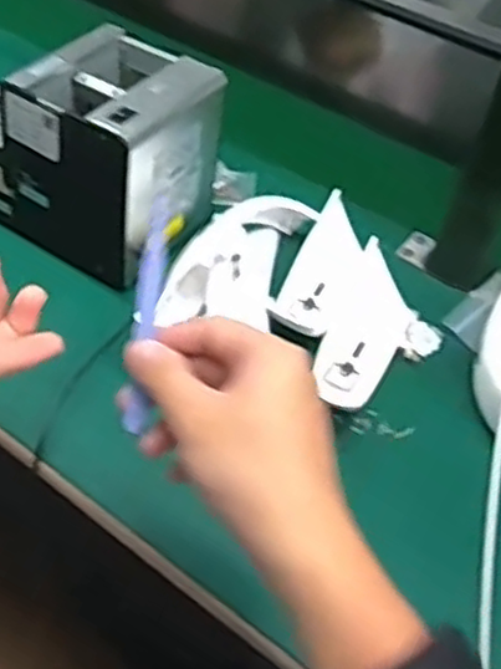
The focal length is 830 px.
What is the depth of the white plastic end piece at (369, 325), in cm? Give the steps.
Endpoints: (386, 263), (323, 401)
Actual size ≈ 11.5 cm
Size in pixels = √((386 - 323)² + (401 - 263)²) = 152 px
Depth = focal length · actual size / size in pixels = 830 · 11.5 / 152 = 62.8 cm
